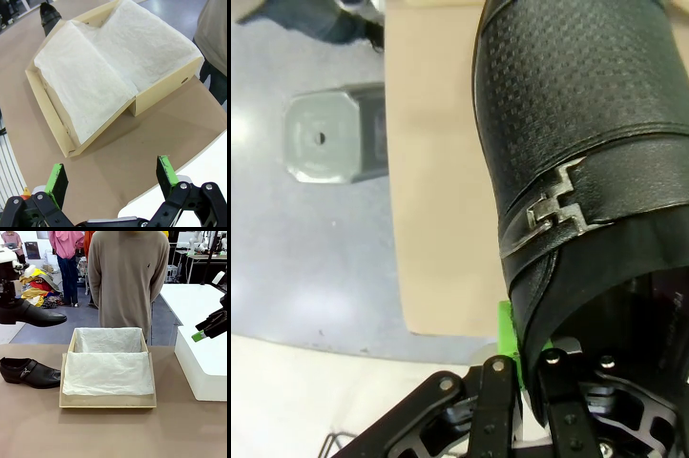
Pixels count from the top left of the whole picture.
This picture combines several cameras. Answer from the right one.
Depth of the shoe located at 591,125 from the viewer? Tell me briefly.
Answer:
10.0 centimeters or so.
From the viewpoint of this shot, is point 402,323 under 340 centimeters away? True or false?
Answer:
true
distance from camera to point 353,219? Answer in a sentence.
Answer:
Its depth is about 141.6 centimeters.
How far does point 570,126 lie from the point of view of this shot? Answer in a sentence.
Answer:
I'd estimate 10.4 centimeters.
